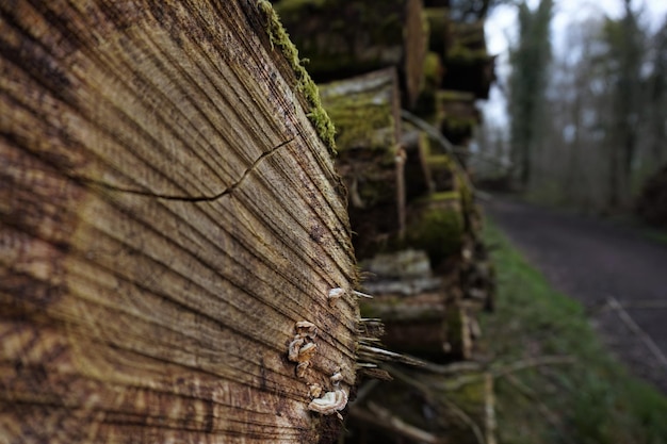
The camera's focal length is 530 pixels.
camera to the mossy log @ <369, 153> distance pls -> 88.8 cm.
